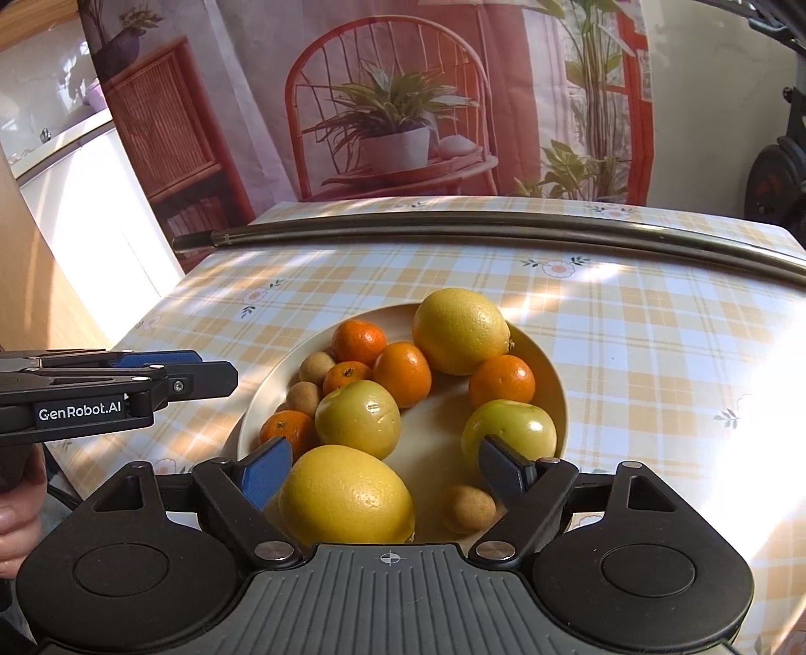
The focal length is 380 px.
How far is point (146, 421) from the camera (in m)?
0.125
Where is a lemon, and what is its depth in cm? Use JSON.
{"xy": [460, 330], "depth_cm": 22.0}
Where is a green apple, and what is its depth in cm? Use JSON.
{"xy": [359, 414], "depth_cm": 18.6}
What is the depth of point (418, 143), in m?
0.670
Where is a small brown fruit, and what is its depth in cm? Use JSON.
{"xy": [317, 365], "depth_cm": 25.5}
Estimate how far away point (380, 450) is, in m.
0.187
